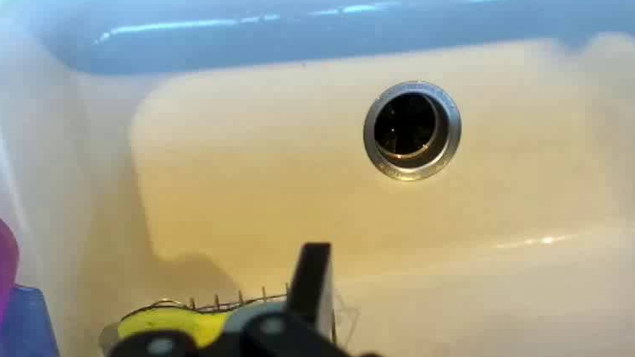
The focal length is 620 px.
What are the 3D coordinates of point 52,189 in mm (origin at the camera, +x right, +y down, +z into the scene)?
(-187, 9, 462)

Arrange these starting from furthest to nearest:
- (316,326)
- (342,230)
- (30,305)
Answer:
(342,230) > (30,305) > (316,326)

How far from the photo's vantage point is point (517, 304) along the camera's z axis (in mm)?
548

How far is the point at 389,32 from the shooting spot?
1.580 ft

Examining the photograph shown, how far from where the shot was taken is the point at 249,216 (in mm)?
519

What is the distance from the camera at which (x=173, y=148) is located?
49.7 centimetres

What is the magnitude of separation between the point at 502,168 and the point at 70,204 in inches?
13.69

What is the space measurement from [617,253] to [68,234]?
47.6cm

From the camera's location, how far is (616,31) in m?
0.504

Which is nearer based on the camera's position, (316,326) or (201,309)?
(316,326)

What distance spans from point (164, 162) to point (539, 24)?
12.55 inches

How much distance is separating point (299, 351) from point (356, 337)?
0.440 metres

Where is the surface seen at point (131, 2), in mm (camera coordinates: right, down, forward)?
(-127, -121, 449)

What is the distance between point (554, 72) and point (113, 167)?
36.4 centimetres

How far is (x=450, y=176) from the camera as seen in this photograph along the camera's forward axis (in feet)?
1.729

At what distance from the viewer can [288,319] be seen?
11.9 cm

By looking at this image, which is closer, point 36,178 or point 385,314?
point 36,178

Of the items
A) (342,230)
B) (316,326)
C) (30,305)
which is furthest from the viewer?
(342,230)

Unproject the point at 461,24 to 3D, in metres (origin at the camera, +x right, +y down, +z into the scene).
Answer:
(0.114, -0.121, 0.486)

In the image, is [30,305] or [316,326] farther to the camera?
[30,305]

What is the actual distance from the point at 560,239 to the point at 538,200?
4.9 centimetres

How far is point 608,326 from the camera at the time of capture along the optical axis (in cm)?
55.0

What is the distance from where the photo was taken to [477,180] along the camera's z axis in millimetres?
531
